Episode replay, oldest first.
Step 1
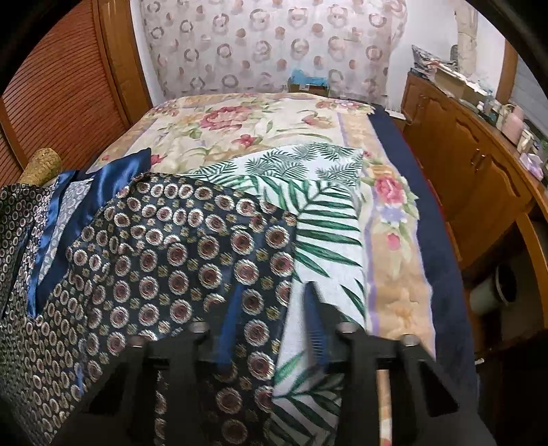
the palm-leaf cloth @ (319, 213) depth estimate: 6.9 inches.
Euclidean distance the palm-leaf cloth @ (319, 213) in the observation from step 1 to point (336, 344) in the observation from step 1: 4.8 inches.
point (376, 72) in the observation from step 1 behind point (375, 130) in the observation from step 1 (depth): 17.5 inches.
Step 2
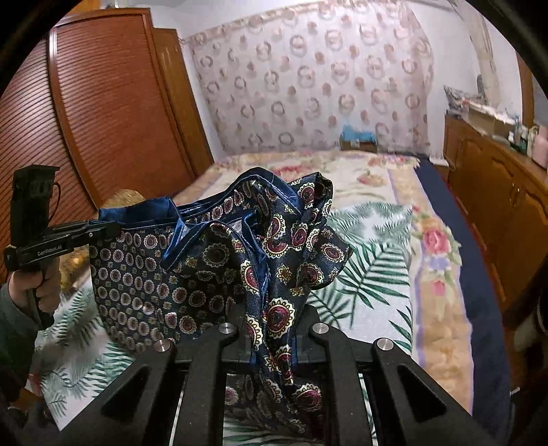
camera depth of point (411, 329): 6.8 inches.
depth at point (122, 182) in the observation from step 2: 34.9 inches.
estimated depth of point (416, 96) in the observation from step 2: 49.4 inches.
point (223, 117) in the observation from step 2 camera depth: 80.2 inches.
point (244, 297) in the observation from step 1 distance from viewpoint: 5.2 inches.
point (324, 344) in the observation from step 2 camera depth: 2.8 inches.
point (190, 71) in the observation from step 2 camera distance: 68.0 inches.
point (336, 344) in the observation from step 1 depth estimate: 2.8 inches.
